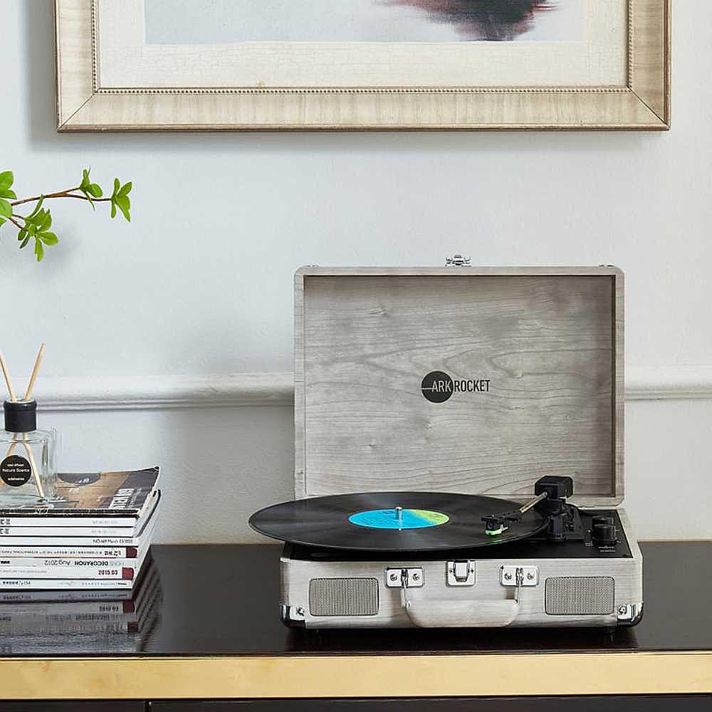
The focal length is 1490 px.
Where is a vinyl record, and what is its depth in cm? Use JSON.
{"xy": [392, 522], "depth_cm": 152.2}
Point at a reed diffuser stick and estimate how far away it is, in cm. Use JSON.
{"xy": [34, 372], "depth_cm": 161.8}
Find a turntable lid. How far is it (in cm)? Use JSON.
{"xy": [460, 381], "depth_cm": 170.3}
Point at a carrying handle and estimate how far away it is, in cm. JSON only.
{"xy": [461, 611], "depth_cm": 142.9}
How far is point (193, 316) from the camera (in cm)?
181.7
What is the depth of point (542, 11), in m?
1.781
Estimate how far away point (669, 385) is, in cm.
181.2
